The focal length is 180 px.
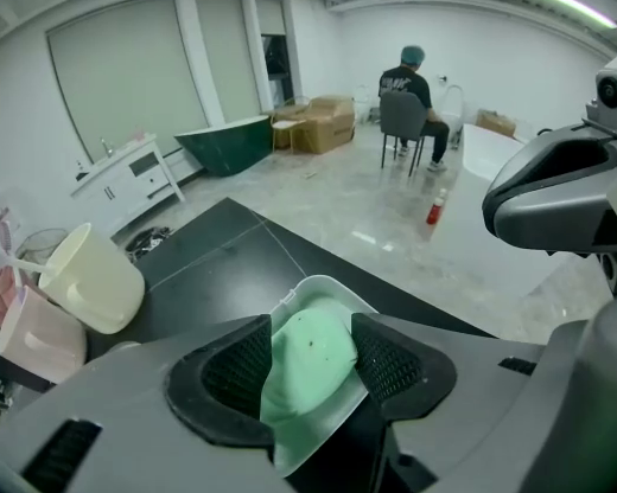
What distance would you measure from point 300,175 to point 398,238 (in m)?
1.23

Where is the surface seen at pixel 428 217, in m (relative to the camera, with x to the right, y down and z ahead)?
(0.923, -0.206, 1.215)

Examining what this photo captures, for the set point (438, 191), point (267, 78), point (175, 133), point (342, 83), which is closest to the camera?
point (438, 191)

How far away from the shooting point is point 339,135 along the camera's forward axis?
7.327 ft

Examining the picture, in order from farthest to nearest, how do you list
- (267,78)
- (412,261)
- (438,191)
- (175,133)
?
(267,78) > (175,133) > (438,191) > (412,261)

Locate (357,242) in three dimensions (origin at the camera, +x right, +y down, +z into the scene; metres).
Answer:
(0.332, -0.025, 1.191)

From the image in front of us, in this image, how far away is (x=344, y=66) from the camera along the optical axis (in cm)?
288.6

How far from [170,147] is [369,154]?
266.1cm

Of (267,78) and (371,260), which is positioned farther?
(267,78)

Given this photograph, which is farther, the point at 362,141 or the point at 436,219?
the point at 362,141

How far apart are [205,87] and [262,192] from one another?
5.763 ft

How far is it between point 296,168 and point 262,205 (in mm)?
740

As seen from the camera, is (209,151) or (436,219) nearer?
(436,219)

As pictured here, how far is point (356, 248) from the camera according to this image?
45.64 inches

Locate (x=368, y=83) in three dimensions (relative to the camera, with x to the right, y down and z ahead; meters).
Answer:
(1.340, -3.558, 2.914)

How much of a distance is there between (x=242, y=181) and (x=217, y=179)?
1.454 ft

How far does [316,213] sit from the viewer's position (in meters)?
1.43

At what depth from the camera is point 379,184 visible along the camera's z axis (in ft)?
5.36

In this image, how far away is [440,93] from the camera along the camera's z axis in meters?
2.16

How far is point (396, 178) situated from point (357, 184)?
17.85 inches

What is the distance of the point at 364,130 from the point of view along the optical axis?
2871mm

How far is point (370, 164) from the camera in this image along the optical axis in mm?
1932

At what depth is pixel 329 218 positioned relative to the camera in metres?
1.37
